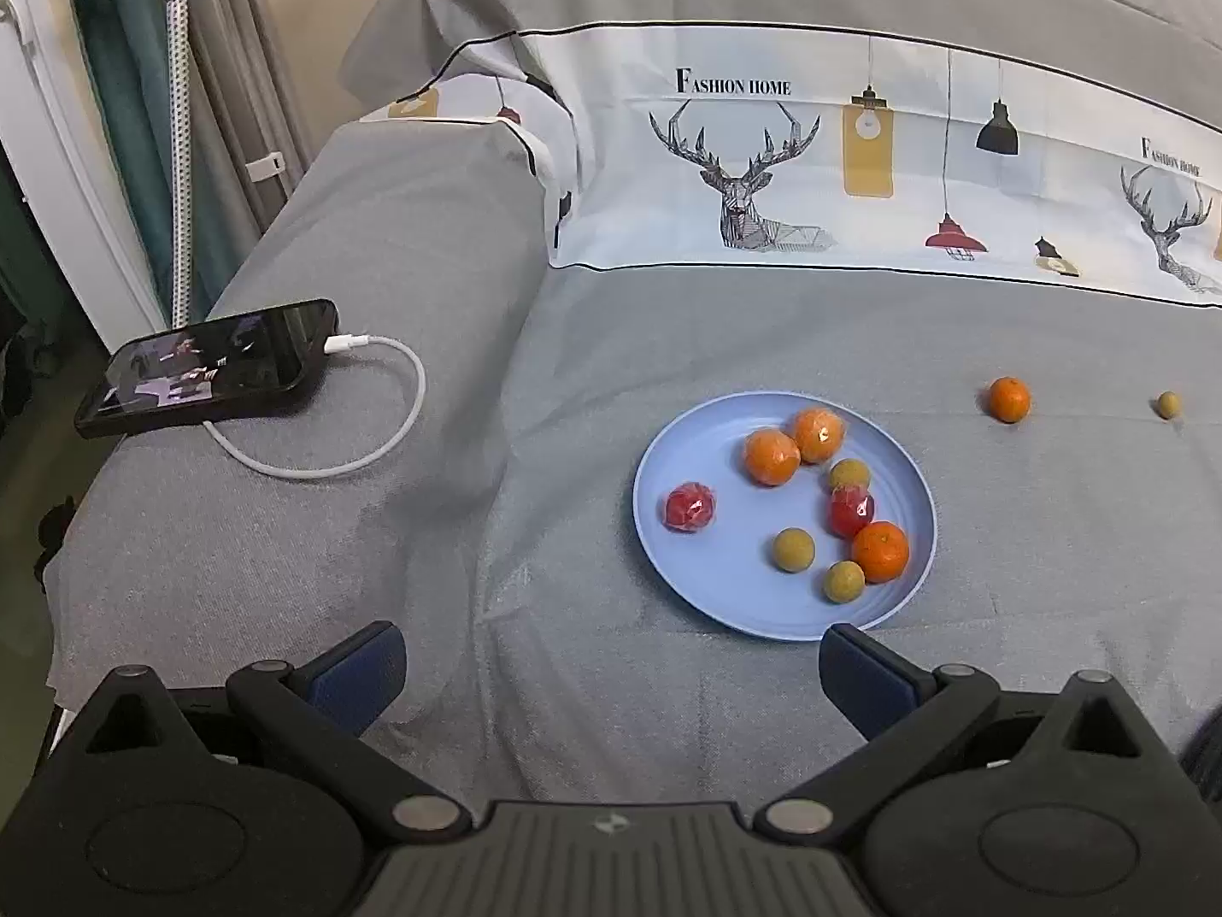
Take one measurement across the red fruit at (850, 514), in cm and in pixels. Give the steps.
Physical span ≈ 3.4 cm
Endpoints: (849, 539), (853, 485)
Span in pixels = √((853 − 849)² + (539 − 485)²) = 54 px
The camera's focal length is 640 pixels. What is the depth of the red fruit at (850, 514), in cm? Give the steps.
Distance = focal length × physical span ÷ span in pixels = 640 × 3.4 ÷ 54 = 40.3 cm
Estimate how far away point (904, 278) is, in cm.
58.8
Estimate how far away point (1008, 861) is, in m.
0.046
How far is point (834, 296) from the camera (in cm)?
57.0
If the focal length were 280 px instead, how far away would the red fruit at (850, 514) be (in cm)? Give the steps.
Distance = focal length × physical span ÷ span in pixels = 280 × 3.4 ÷ 54 = 17.6 cm
